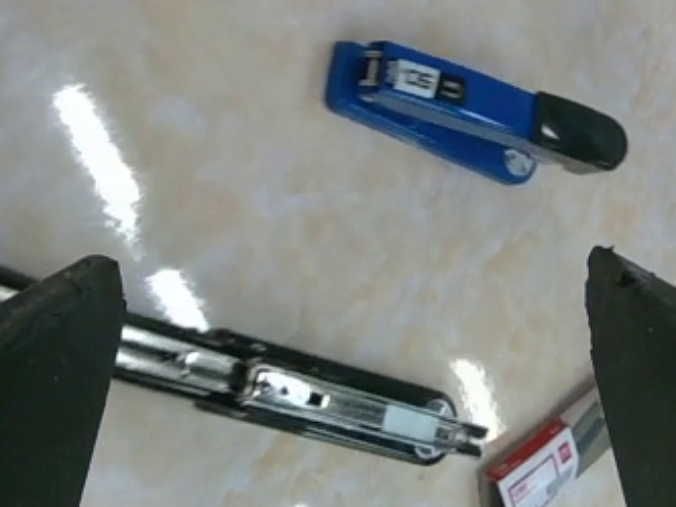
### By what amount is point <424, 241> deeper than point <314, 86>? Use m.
0.054

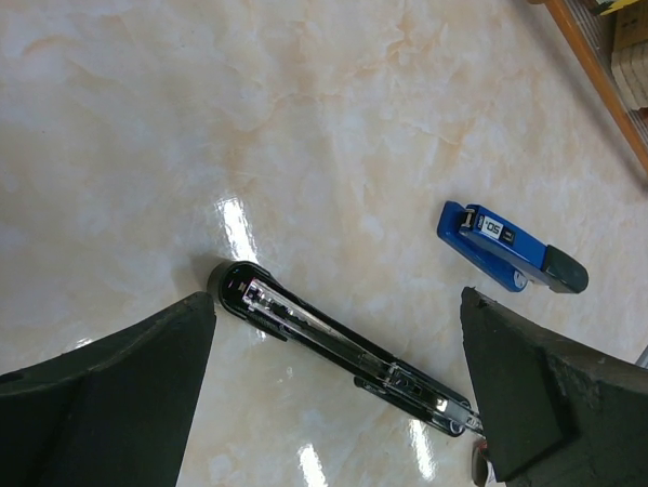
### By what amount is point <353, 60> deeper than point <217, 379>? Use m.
0.045

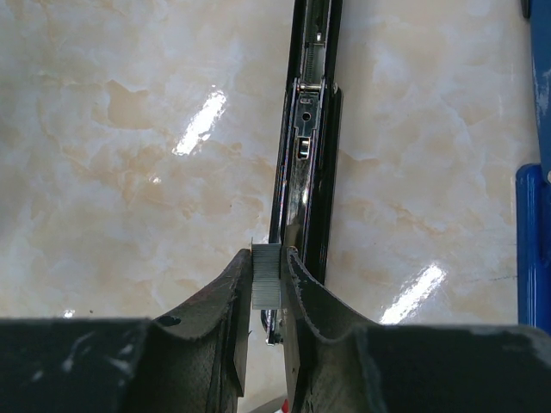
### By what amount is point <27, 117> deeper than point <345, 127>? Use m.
0.043

